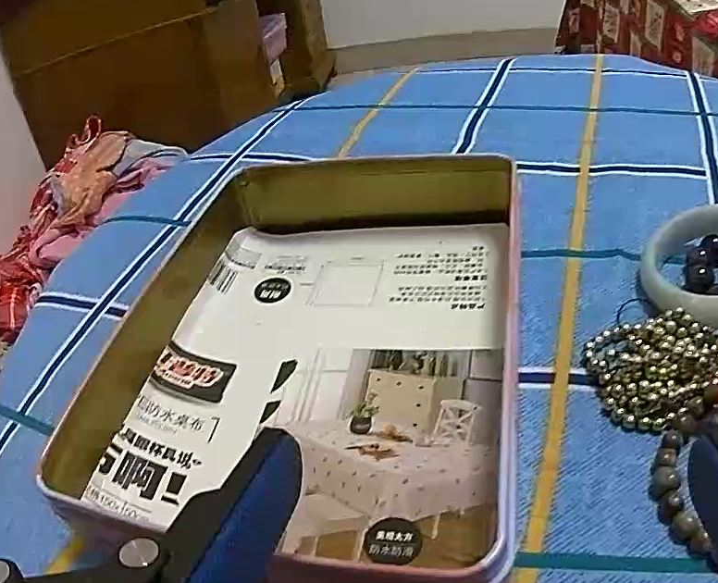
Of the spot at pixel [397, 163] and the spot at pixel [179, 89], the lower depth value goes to the spot at pixel [397, 163].
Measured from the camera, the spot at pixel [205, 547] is 80 mm away.
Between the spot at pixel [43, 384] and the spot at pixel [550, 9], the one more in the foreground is the spot at pixel [43, 384].
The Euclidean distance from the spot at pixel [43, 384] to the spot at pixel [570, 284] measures 264 mm.
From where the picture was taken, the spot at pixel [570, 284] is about 248 mm away.
